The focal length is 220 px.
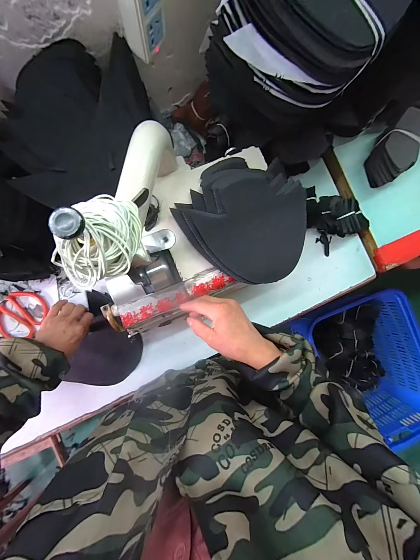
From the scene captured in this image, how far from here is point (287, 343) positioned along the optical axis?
32.2 centimetres

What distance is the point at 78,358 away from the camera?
1.605 feet

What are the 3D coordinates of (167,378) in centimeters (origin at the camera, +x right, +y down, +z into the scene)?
(-8.0, 18.9, 42.7)

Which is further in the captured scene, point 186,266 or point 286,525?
point 186,266

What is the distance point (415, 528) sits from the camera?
0.17 m

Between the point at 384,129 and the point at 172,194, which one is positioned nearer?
the point at 172,194

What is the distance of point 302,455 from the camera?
0.799ft

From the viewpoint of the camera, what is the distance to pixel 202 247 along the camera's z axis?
0.37 meters

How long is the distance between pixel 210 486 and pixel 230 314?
17.5cm

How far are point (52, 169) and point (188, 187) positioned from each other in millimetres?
207

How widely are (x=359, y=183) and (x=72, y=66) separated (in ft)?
2.05

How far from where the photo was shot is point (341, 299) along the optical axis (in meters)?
1.12

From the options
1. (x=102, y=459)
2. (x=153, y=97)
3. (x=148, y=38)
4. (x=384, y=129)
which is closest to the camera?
(x=102, y=459)

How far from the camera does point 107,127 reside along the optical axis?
1.100 feet

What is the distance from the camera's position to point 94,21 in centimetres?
30.2

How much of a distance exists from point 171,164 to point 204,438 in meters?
0.39

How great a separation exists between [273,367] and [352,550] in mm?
148

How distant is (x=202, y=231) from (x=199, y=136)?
284 millimetres

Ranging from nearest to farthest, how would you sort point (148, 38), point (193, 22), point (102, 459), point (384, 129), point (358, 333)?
point (102, 459) < point (148, 38) < point (193, 22) < point (384, 129) < point (358, 333)

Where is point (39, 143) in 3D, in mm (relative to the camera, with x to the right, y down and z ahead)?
(-244, -195, 320)

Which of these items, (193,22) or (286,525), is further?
(193,22)

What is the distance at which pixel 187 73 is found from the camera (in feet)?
1.39

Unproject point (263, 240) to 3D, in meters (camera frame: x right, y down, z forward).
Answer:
(0.093, -0.069, 0.385)
